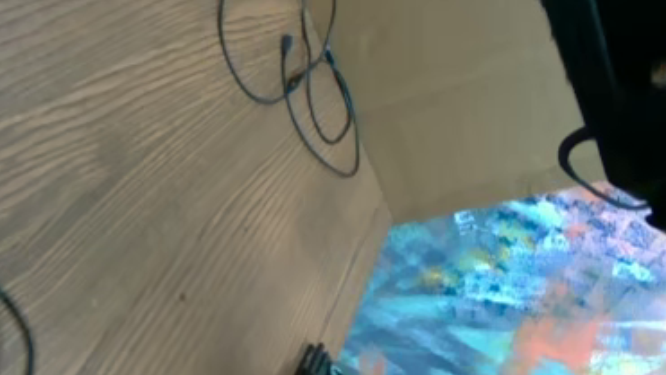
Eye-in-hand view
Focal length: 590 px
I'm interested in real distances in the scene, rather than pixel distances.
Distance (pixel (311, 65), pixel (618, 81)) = 29.6 in.
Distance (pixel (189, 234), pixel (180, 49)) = 7.6 in.
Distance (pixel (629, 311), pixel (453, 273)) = 12.1 in.
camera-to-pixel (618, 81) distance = 5.8 in.
